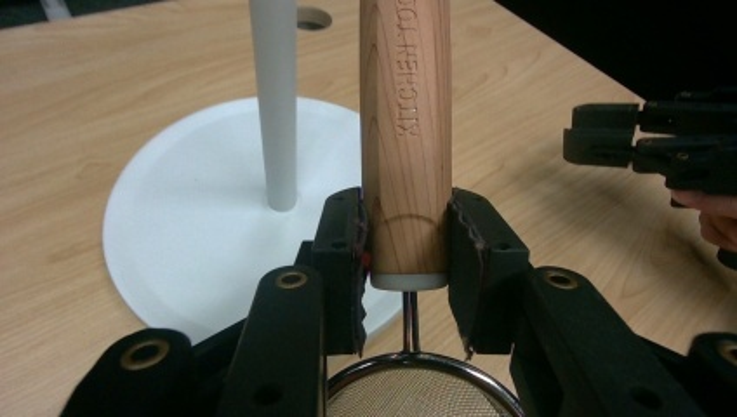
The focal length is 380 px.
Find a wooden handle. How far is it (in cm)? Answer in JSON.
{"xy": [405, 25], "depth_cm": 9.4}
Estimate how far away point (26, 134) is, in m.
0.266
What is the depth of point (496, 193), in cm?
29.7
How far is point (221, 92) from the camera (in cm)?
32.0
